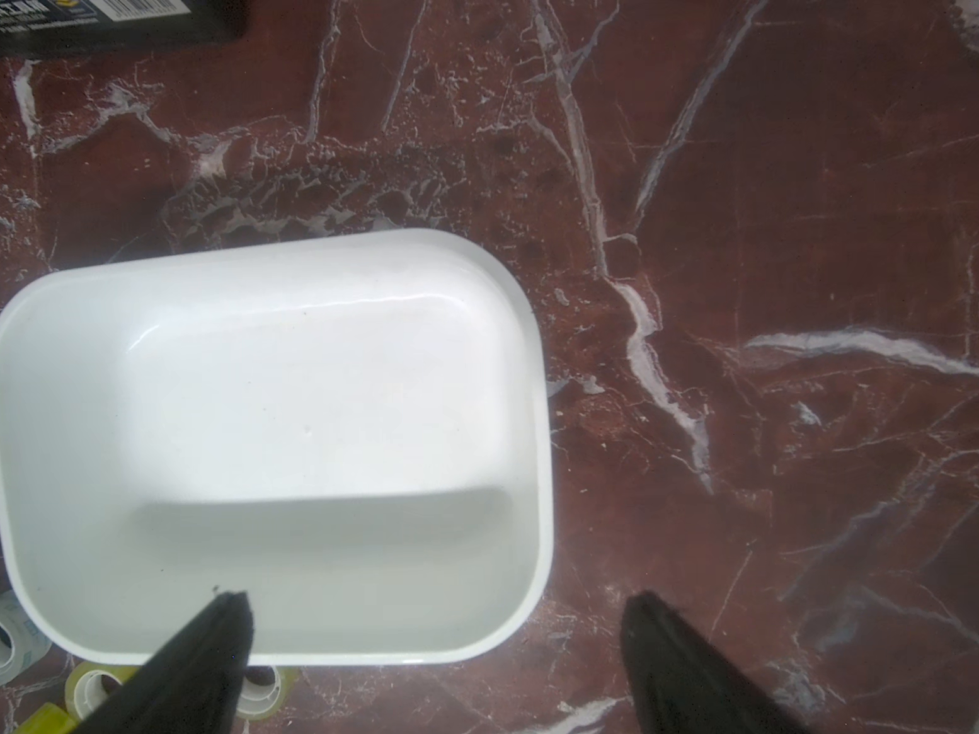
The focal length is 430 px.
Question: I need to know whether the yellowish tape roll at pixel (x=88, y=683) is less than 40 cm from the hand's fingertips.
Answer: Yep.

